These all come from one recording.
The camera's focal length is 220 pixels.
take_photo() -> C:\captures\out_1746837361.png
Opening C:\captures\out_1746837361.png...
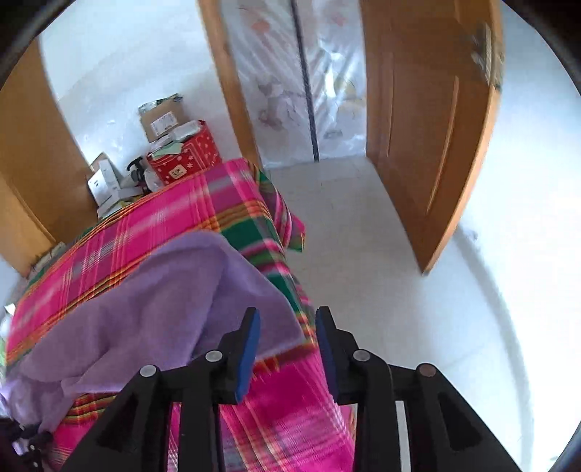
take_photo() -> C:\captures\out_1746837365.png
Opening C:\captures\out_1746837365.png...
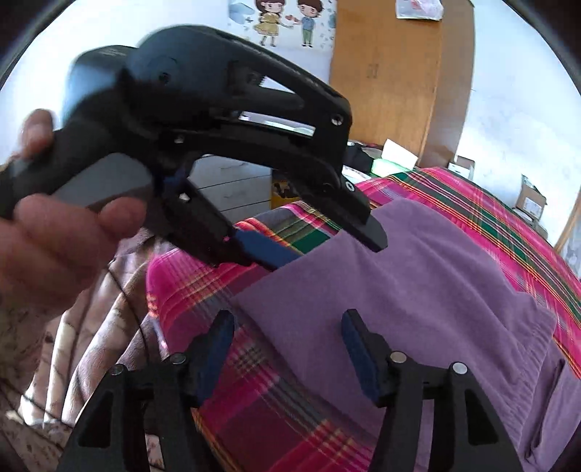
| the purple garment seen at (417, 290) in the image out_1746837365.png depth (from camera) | 6 in |
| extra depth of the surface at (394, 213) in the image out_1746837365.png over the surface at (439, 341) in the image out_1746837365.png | 4 in |
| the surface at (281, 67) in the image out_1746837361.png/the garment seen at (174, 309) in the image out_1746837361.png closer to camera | the garment seen at (174, 309) in the image out_1746837361.png |
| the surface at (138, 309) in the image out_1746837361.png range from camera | 6 in |
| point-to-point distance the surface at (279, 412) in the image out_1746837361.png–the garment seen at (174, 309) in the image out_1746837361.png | 4 in |
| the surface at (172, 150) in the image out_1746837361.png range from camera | 30 in |
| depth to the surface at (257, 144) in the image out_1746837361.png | 53 in |
